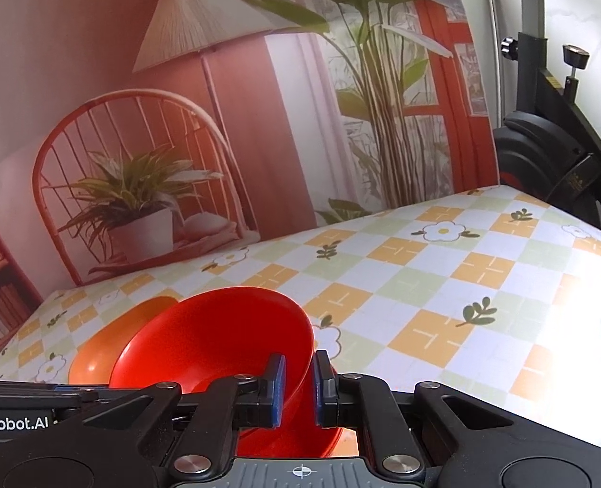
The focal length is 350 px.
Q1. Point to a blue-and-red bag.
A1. not found

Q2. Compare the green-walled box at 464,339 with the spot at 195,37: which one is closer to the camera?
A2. not in this picture

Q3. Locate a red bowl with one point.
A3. 228,339

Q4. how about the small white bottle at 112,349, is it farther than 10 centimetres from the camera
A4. not in frame

